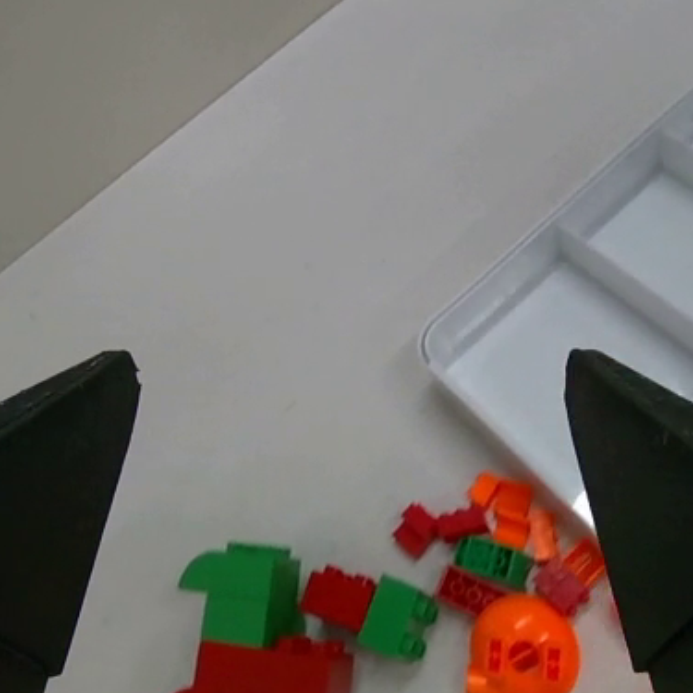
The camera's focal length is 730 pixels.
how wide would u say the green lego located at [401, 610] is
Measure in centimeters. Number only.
2.8
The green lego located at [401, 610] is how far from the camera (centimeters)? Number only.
31.8
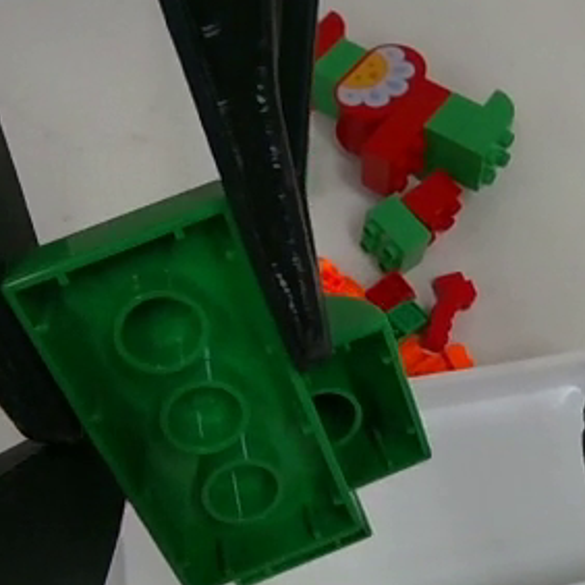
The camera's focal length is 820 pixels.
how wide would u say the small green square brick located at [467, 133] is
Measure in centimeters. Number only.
4.7
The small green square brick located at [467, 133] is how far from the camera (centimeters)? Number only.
44.1
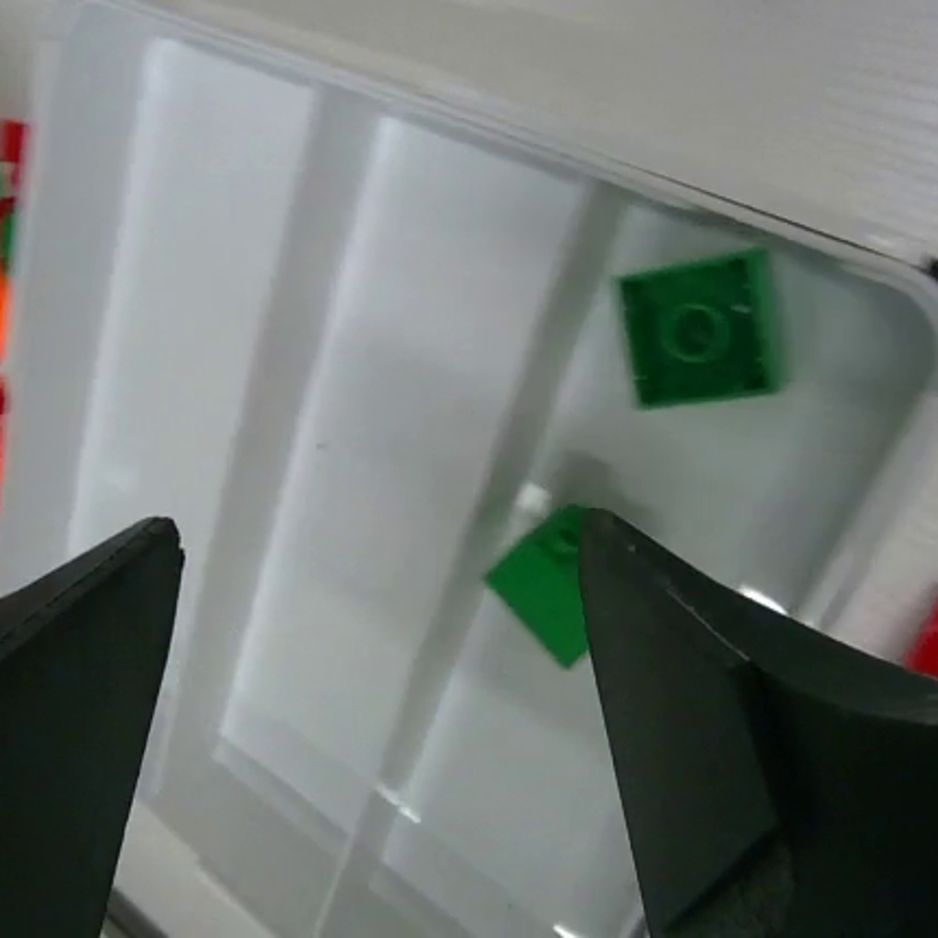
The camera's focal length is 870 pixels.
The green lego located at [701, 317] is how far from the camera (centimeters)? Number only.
19.1
